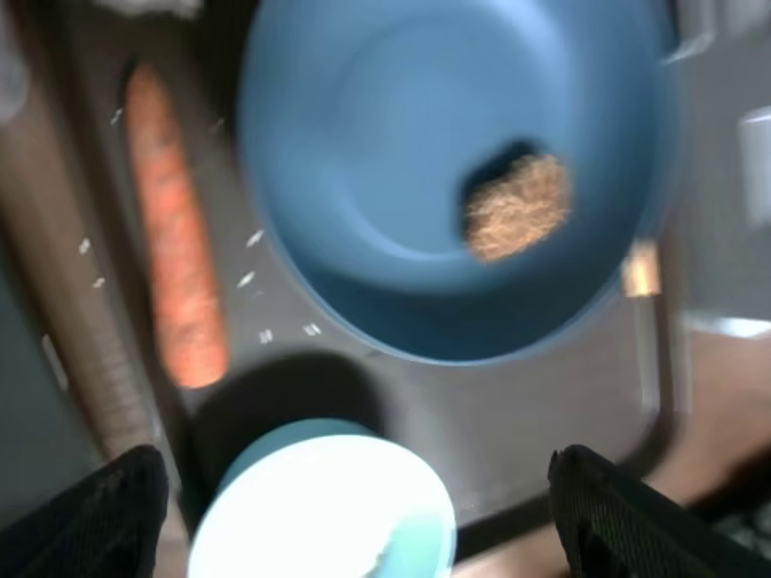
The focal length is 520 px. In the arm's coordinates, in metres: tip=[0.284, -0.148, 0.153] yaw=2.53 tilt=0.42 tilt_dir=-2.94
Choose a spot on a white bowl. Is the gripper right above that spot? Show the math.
White bowl: at (322, 506)
Spot straight below the gripper: (258, 309)
Gap right in the image ≈ 0.030 m
Gap up in the image ≈ -0.106 m
Image right, in the arm's axes = (cos(yaw), sin(yaw)) = (cos(2.53), sin(2.53)) = (-0.819, 0.574)
Image up, in the arm's axes = (-sin(yaw), cos(yaw)) = (-0.574, -0.819)
Move = gap right × image right + gap up × image up = 0.030 × (-0.819, 0.574) + (-0.106) × (-0.574, -0.819) = (0.036, 0.104) m
New position = tip + move = (0.284, -0.148) + (0.036, 0.104) = (0.320, -0.044) m
Distance to move = √(0.036² + 0.104²) = 0.110 m
Lined up (within 0.02 m)? 0.110 ≥ 0.02, so no
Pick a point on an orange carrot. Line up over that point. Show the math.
Orange carrot: at (174, 241)
Spot straight below the gripper: (258, 309)
Gap right in the image ≈ -0.035 m
Gap up in the image ≈ 0.034 m
Image right, in the arm's axes = (cos(yaw), sin(yaw)) = (cos(2.53), sin(2.53)) = (-0.819, 0.574)
Image up, in the arm's axes = (-sin(yaw), cos(yaw)) = (-0.574, -0.819)
Move = gap right × image right + gap up × image up = -0.035 × (-0.819, 0.574) + 0.034 × (-0.574, -0.819) = (0.009, -0.048) m
New position = tip + move = (0.284, -0.148) + (0.009, -0.048) = (0.293, -0.196) m
Distance to move = √(0.009² + (-0.048)²) = 0.049 m
Lined up to begin with (within 0.02 m)? 0.049 ≥ 0.02, so no
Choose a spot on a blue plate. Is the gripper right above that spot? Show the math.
Blue plate: at (439, 146)
Spot straight below the gripper: (258, 309)
Gap right in the image ≈ 0.091 m
Gap up in the image ≈ 0.079 m
Image right, in the arm's axes = (cos(yaw), sin(yaw)) = (cos(2.53), sin(2.53)) = (-0.819, 0.574)
Image up, in the arm's axes = (-sin(yaw), cos(yaw)) = (-0.574, -0.819)
Move = gap right × image right + gap up × image up = 0.091 × (-0.819, 0.574) + 0.079 × (-0.574, -0.819) = (-0.120, -0.012) m
New position = tip + move = (0.284, -0.148) + (-0.120, -0.012) = (0.164, -0.160) m
Distance to move = √((-0.120)² + (-0.012)²) = 0.121 m
Lined up (within 0.02 m)? 0.121 ≥ 0.02, so no
